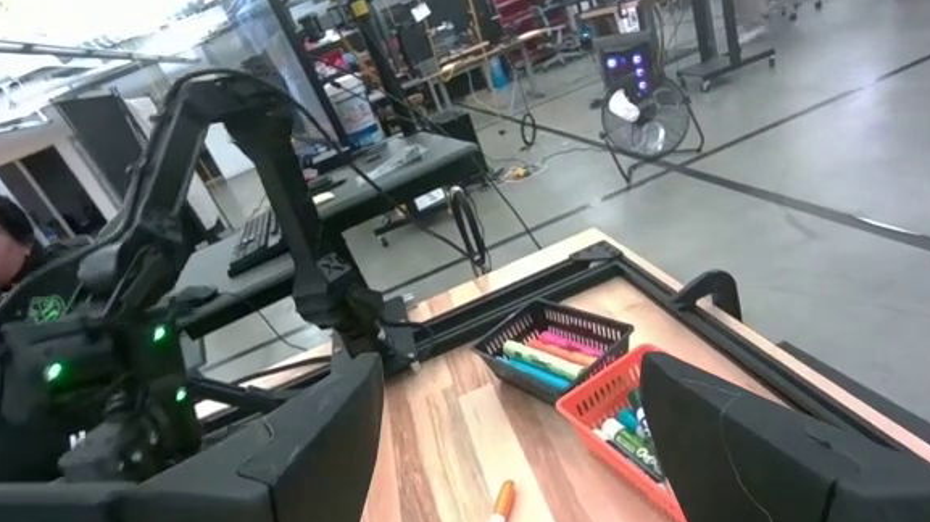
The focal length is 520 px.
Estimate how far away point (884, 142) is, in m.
2.64
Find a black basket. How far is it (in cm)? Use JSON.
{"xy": [600, 332], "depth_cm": 57.7}
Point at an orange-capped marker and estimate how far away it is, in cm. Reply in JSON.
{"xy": [503, 501], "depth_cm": 45.7}
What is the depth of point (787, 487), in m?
0.07
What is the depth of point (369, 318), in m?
0.70
